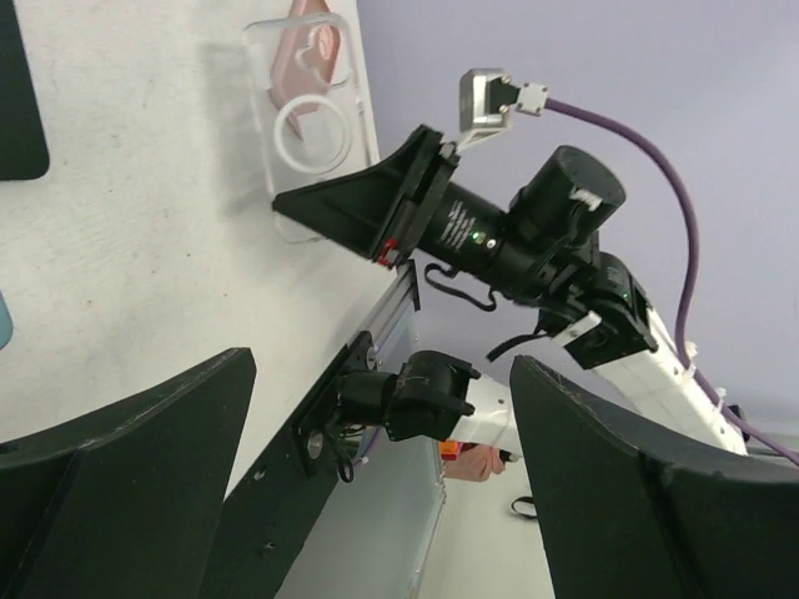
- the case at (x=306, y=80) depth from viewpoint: 18.9 in
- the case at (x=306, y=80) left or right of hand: Left
